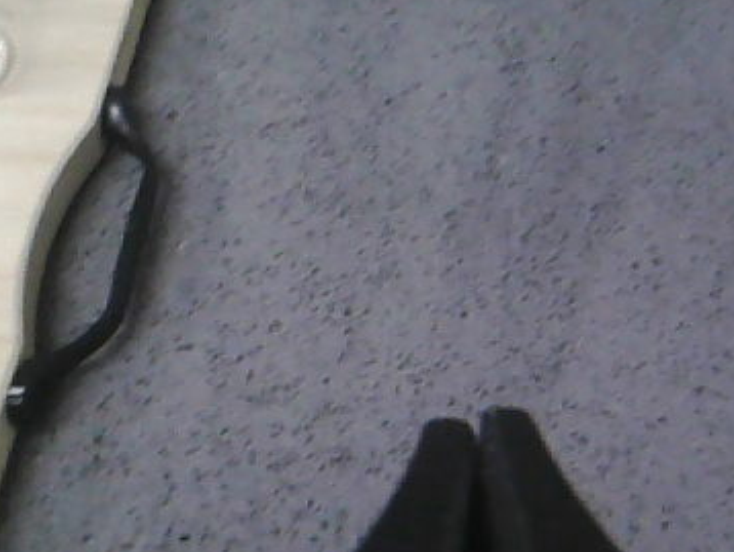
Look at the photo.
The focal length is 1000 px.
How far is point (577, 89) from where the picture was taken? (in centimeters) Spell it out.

thirty-six centimetres

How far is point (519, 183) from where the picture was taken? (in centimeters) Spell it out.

thirty-three centimetres

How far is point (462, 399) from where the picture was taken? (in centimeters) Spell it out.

twenty-nine centimetres

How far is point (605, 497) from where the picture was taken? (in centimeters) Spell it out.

twenty-seven centimetres

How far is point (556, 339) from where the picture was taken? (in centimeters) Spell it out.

thirty centimetres

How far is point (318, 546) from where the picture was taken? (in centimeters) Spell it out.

twenty-six centimetres

